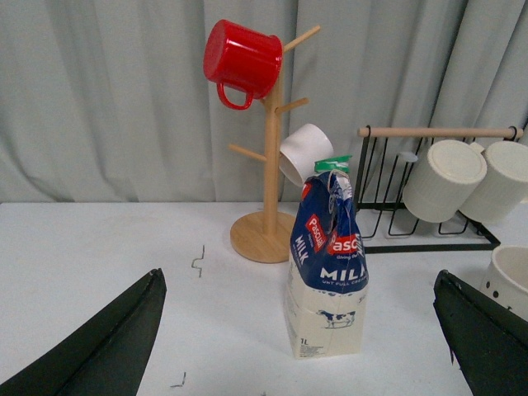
How far should you strafe to line up with the milk near 328,272 (centimeters)? Tell me briefly.
Close to 4.6 cm to the right.
How far in front of the tool tip does the milk near 328,272 sit along the approach axis, ignoring sideways offset (centimeters)? Tell me briefly.
13.6 cm forward.
Looking through the wrist camera, do I go up or down to face the milk near 328,272 head-on? Tell me briefly.
In the picture, down.
